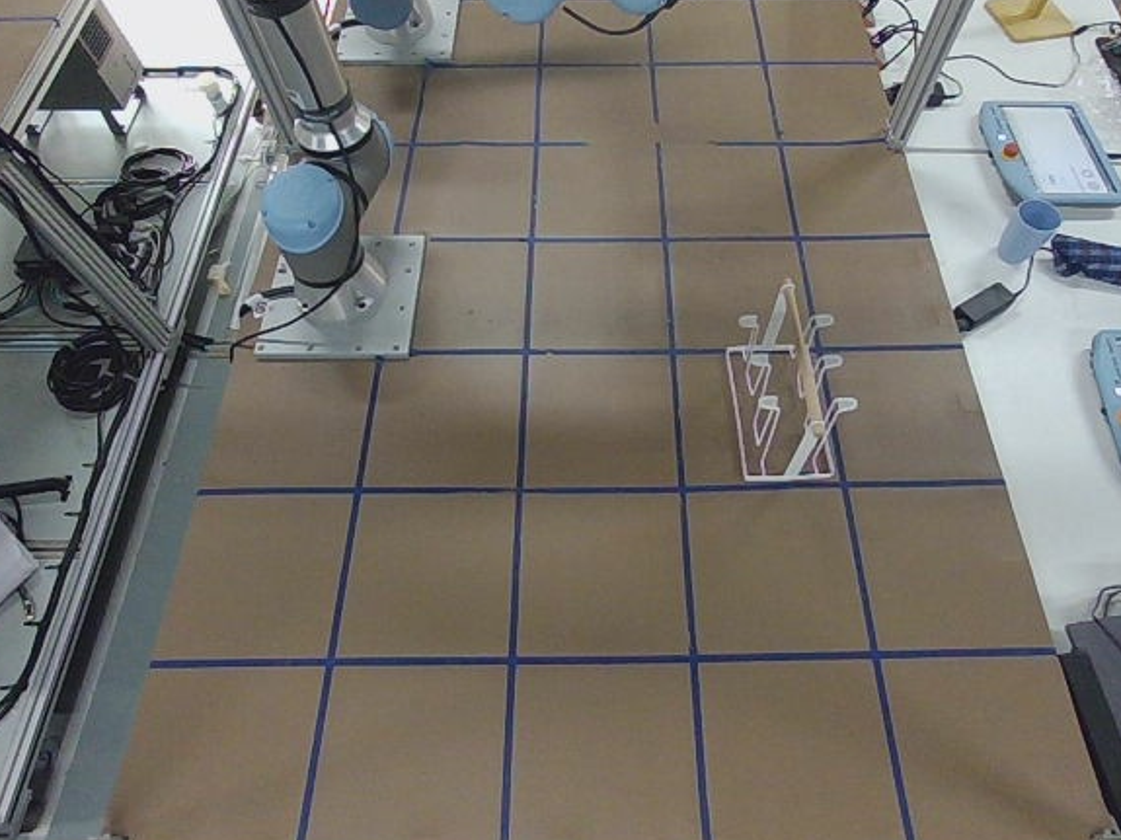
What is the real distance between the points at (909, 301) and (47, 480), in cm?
198.7
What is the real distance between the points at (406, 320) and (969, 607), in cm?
94.4
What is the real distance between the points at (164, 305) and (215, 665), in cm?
141.9
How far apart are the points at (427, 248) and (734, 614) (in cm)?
79.9
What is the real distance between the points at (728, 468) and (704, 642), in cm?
25.5
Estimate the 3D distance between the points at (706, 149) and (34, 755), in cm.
186.5
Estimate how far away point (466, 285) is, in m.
1.253
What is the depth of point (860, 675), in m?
0.931
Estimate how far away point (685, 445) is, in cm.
109.4
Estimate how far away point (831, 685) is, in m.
0.928
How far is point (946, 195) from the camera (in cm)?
144.7
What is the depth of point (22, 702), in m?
1.530
